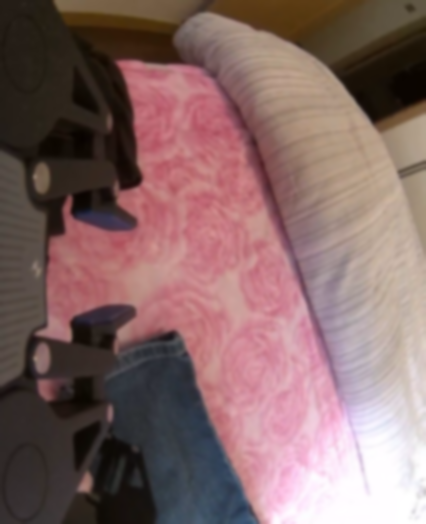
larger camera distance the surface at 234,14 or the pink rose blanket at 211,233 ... surface at 234,14
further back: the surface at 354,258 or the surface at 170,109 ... surface at 354,258
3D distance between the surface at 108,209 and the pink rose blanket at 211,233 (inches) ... 10.7
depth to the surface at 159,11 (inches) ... 42.1
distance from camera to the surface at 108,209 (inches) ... 4.0
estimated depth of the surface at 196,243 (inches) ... 13.8
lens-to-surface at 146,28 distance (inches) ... 45.7
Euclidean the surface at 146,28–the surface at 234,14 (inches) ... 17.7
